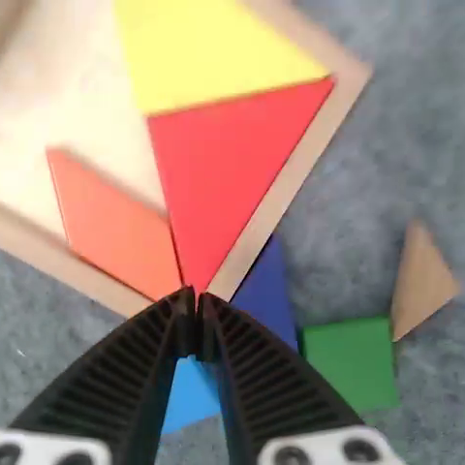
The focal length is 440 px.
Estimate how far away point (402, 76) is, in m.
0.17
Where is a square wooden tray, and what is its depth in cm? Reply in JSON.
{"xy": [290, 185], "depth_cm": 15.8}
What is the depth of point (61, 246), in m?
0.15
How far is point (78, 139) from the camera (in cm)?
15.3
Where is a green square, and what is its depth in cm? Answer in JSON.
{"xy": [351, 360], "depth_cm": 17.0}
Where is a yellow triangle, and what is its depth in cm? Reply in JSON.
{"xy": [200, 48], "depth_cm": 14.8}
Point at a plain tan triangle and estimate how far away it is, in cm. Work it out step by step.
Pixel: (420, 281)
Endpoints: (397, 278), (459, 291)
Size in pixels = √((459 − 397)² + (291 − 278)²) = 63 px
Actual size ≈ 2.5 cm
Depth = focal length × actual size / size in pixels = 440 × 2.5 / 63 = 17.5 cm
